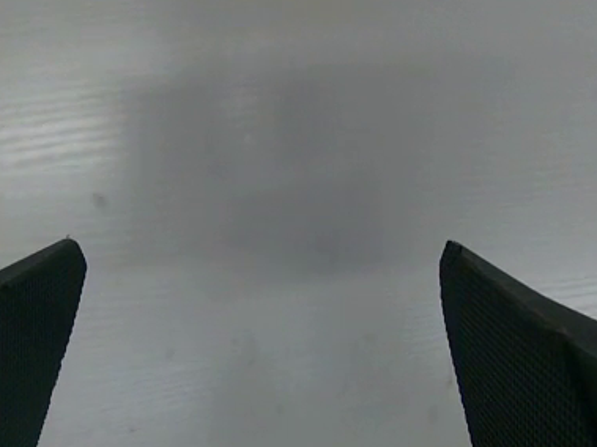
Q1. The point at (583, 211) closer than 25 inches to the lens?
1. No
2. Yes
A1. 2

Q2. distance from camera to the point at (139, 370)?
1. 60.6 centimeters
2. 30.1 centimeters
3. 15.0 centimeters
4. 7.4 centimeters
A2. 2

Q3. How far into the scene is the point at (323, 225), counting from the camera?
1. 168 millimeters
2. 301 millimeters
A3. 2

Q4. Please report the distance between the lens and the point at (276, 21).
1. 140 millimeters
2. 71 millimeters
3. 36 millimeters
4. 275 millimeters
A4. 4

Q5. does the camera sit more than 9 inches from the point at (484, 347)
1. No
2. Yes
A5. 1

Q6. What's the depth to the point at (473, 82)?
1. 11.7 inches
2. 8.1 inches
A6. 1

